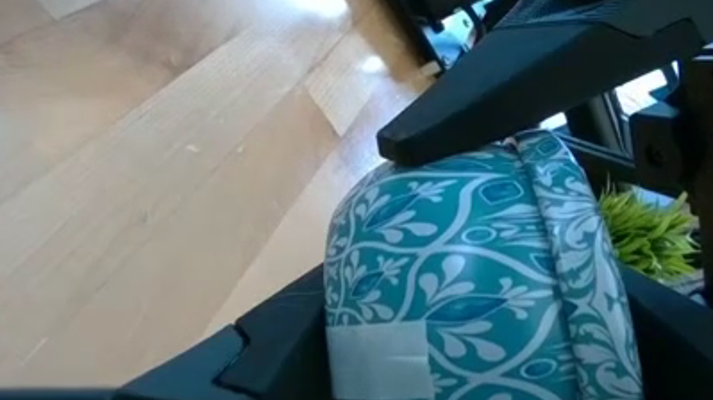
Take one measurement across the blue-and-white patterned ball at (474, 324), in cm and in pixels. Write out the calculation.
Actual span ≈ 4.0 cm
Edges: (327, 342), (626, 307)
Apparent span = √((626 − 327)² + (342 − 307)²) = 301 px
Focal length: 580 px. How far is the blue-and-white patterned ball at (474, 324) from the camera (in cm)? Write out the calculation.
Distance from the camera = focal length × actual span / apparent span = 580 × 4.0 / 301 = 7.7 cm
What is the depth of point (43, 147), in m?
0.225
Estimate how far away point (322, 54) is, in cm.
41.1
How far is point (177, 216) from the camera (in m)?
0.266
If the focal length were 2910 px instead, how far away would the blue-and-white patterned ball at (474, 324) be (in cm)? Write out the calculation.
Distance from the camera = focal length × actual span / apparent span = 2910 × 4.0 / 301 = 38.7 cm
